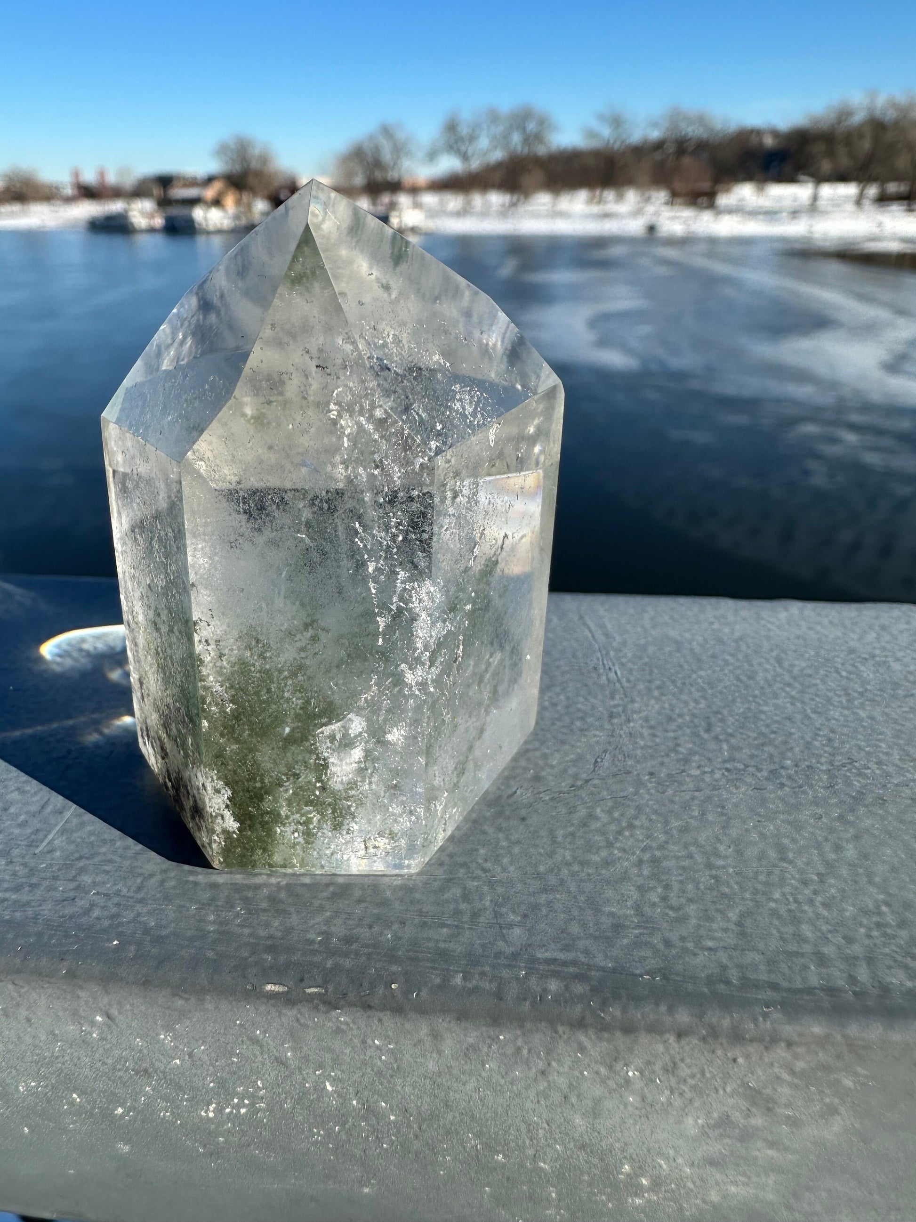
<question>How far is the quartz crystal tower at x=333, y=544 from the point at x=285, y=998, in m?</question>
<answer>about 0.049 m</answer>
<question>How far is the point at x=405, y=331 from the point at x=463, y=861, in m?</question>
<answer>about 0.064 m</answer>
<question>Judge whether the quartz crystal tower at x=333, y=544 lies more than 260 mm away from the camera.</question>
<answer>nope</answer>
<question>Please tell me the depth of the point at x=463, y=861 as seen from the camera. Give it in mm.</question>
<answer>about 141 mm</answer>
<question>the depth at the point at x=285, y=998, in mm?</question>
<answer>about 124 mm</answer>
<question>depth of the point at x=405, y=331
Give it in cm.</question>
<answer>about 13.0 cm</answer>
